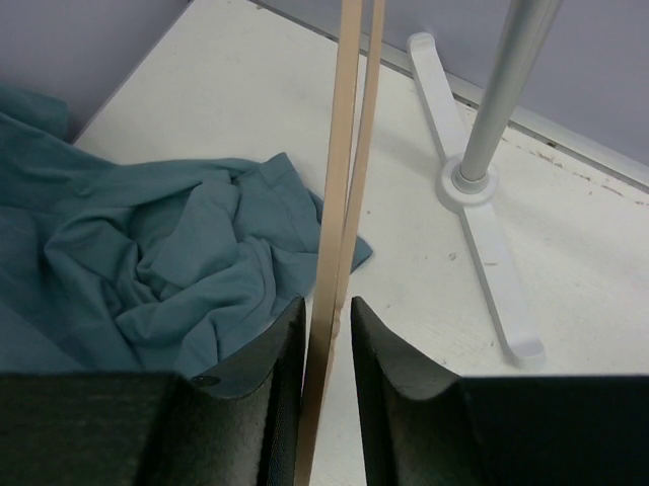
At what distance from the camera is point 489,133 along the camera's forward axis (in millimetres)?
301

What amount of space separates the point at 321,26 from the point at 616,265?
1.427ft

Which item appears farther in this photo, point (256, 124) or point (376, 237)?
point (256, 124)

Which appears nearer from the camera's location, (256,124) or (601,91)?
(601,91)

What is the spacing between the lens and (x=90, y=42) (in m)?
0.494

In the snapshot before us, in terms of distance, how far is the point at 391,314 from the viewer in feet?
1.315

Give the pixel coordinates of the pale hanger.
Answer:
(340, 203)

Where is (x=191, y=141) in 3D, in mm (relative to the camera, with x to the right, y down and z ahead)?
(-171, -131, 482)

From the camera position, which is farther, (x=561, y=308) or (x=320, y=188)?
(x=320, y=188)

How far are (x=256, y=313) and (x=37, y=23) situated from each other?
1.349ft

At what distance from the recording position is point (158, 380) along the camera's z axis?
3.7 centimetres

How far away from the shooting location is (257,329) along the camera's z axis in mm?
373

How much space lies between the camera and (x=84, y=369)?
1.112 feet

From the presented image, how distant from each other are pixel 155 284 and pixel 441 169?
31.4 centimetres

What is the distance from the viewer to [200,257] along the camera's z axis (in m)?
0.384

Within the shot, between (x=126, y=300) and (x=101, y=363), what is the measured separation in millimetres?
67

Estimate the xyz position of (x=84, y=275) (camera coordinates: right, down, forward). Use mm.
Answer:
(-237, 25, 377)

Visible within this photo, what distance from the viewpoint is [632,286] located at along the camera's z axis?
0.380 meters
